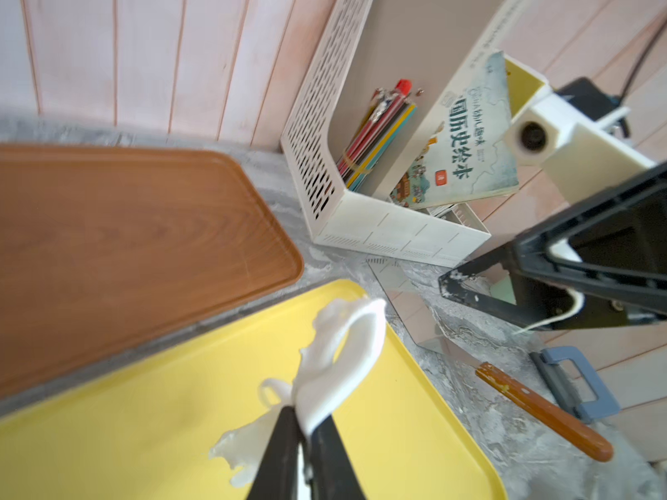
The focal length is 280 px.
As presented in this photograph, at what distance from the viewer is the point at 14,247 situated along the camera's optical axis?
191mm

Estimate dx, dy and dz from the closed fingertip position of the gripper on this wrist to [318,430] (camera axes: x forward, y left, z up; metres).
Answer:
(-0.015, -0.006, 0.005)

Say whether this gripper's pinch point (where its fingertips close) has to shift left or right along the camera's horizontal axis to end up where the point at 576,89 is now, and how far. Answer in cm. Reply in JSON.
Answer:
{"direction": "right", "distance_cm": 15.1}

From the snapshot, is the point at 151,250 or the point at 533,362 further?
the point at 533,362

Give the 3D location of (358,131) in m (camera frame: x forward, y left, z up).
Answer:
(0.332, -0.027, 0.128)

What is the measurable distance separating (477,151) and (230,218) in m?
0.328

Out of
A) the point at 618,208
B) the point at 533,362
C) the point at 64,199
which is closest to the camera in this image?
the point at 618,208

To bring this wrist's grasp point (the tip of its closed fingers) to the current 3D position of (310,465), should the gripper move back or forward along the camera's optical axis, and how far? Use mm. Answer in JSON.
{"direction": "back", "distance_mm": 23}

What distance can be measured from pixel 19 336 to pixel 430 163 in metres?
0.455

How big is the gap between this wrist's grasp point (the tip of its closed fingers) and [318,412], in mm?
12

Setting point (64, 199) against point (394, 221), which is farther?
point (394, 221)

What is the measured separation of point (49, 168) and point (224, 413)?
27.1 cm

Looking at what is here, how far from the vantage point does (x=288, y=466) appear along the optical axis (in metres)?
0.066

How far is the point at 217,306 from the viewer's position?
250mm

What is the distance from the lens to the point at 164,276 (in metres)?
0.241

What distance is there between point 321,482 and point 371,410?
0.764ft

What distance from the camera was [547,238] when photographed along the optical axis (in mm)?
159

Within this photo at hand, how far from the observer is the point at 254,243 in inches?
12.68

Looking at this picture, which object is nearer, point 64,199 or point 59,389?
point 59,389

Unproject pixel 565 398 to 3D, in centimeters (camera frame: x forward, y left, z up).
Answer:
(46.6, -35.2, -21.3)

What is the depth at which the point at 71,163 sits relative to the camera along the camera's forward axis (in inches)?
10.19

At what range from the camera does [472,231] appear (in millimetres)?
491

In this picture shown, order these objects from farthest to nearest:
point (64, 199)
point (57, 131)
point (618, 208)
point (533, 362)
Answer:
point (533, 362), point (57, 131), point (64, 199), point (618, 208)

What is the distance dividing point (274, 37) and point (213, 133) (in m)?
0.160

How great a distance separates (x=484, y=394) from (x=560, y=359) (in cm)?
20.3

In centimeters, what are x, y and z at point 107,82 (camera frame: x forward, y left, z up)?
(32.0, 27.8, 19.3)

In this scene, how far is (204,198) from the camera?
0.324m
